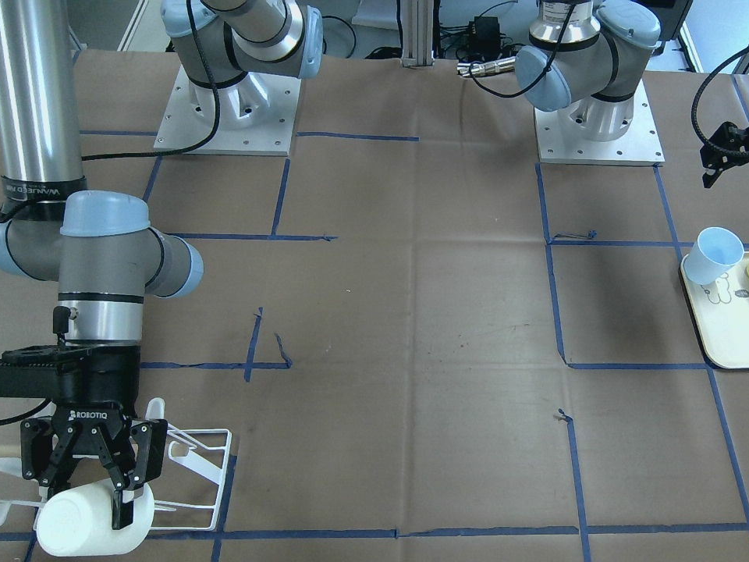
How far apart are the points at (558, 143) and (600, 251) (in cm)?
25.5
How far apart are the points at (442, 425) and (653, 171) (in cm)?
66.1
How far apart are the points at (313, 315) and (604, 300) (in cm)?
49.0
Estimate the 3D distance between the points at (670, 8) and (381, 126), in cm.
153.9
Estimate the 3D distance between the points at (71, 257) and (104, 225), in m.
0.042
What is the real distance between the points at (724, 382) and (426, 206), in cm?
58.5
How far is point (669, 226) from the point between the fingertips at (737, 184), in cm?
25.7
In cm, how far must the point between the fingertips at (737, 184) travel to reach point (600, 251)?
26.9
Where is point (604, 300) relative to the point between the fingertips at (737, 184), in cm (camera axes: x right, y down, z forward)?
-14.1, 16.6, 16.8
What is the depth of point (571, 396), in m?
0.839
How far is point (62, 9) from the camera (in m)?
0.585
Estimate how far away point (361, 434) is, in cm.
79.8
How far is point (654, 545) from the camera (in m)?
0.741
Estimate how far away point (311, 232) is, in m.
0.970
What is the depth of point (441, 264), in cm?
94.6
